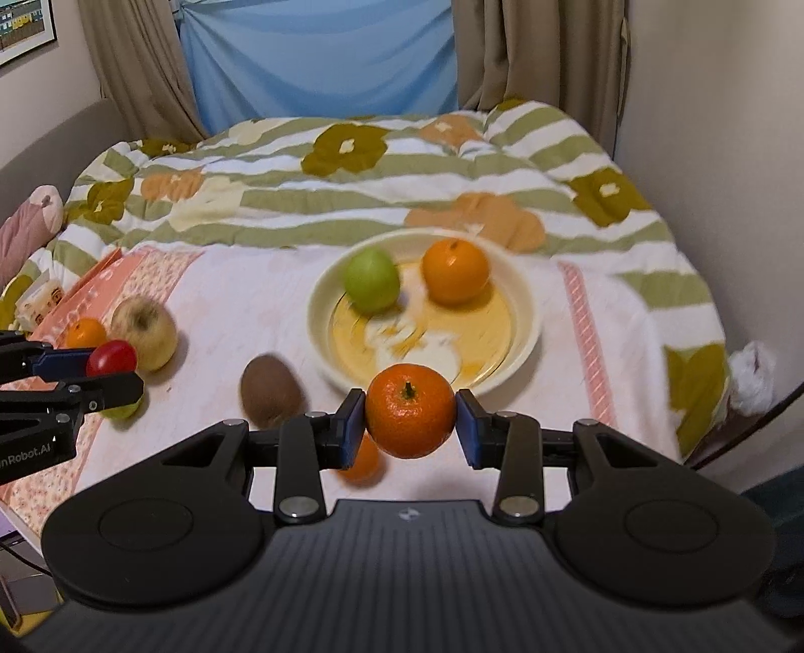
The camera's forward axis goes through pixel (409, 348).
Question: how far is the mandarin from the camera along each axis (x right, y down, z forward)? give three numbers in centimetres.
Answer: (0.1, 3.5, 12.1)

Question: Determine the 3D coordinates of the kiwi in the camera frame, defined as x right, y down, z forward, and express them in centimetres.
Answer: (-9.9, 5.7, 25.8)

